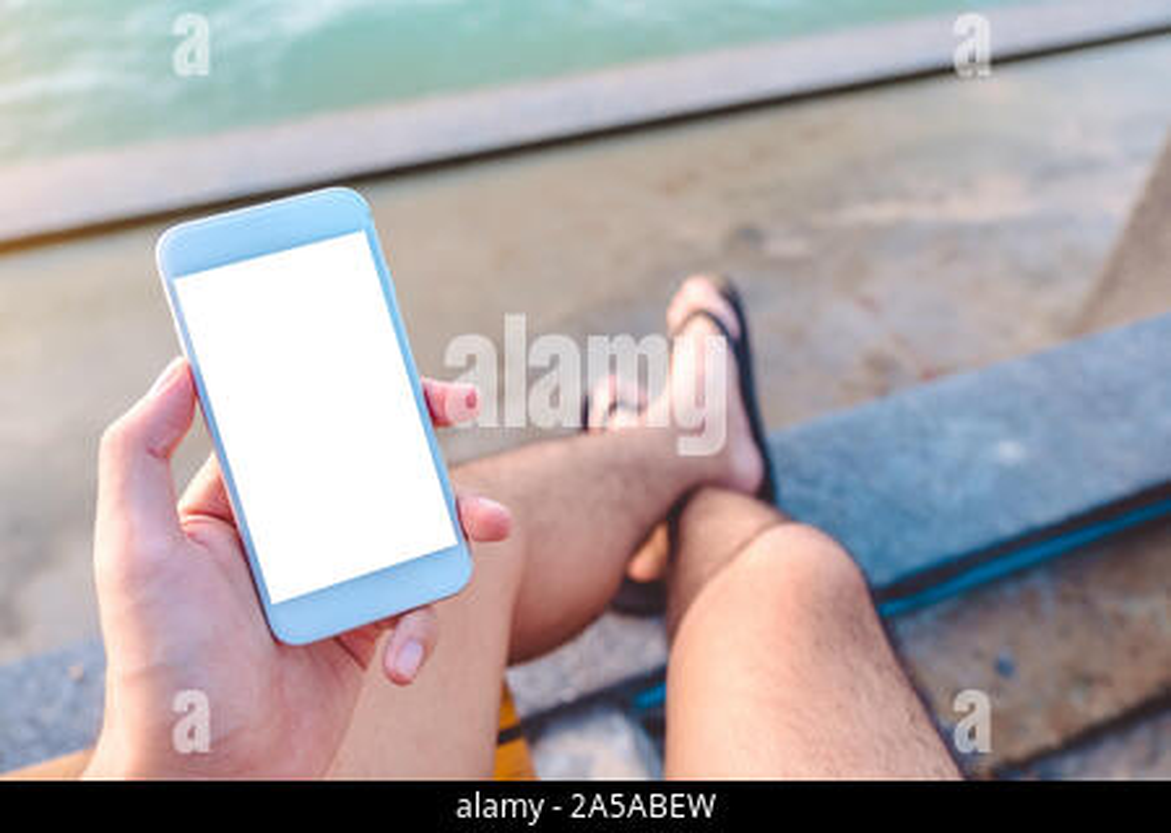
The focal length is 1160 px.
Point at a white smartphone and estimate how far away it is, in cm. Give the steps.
Location: (313, 412)
Edge pixels: (251, 209), (376, 615)
Size in the image = √((376 − 251)² + (615 − 209)²) = 425 px
Actual size ≈ 13.2 cm
Distance from the camera = focal length × actual size / size in the image = 1160 × 13.2 / 425 = 36.0 cm
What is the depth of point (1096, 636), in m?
0.528
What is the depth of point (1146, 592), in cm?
54.1
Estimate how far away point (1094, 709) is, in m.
0.505
